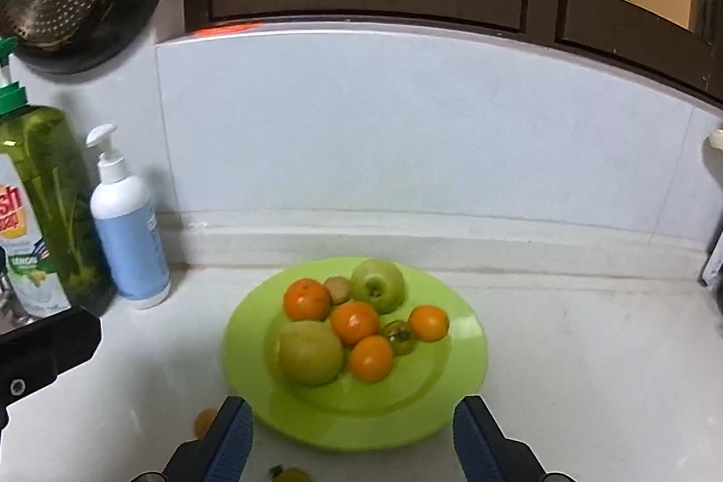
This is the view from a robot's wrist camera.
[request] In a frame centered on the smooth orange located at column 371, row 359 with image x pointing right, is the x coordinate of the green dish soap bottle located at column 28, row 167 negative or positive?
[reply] Negative
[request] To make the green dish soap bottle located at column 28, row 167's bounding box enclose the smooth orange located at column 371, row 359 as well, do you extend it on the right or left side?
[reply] Right
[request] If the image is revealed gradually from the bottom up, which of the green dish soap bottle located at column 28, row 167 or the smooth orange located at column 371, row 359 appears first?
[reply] The smooth orange
